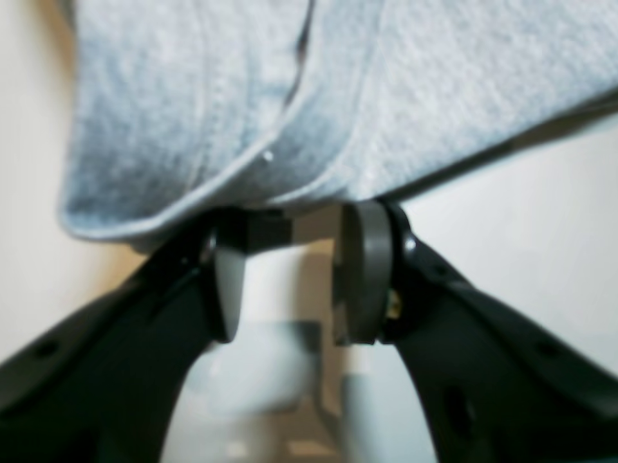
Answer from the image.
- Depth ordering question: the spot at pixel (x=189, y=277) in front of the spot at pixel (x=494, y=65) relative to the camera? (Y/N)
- Y
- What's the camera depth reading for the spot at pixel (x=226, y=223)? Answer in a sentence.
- From where the picture was taken, the spot at pixel (x=226, y=223) is about 96 mm away.
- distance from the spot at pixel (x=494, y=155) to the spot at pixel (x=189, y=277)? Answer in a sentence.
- The real-world distance between the spot at pixel (x=494, y=155) and the spot at pixel (x=189, y=277) is approximately 116 mm.
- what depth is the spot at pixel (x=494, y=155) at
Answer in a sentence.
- The distance from the camera to the spot at pixel (x=494, y=155) is 132 mm.
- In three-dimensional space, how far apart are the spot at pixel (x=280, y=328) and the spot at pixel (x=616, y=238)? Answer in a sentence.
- The distance of the spot at pixel (x=280, y=328) from the spot at pixel (x=616, y=238) is about 130 mm.
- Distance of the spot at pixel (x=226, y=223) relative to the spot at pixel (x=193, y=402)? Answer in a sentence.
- The 3D distance between the spot at pixel (x=193, y=402) and the spot at pixel (x=226, y=223) comes to 74 mm.
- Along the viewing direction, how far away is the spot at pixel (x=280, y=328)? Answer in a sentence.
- The z-distance from the camera to the spot at pixel (x=280, y=328) is 126 mm.
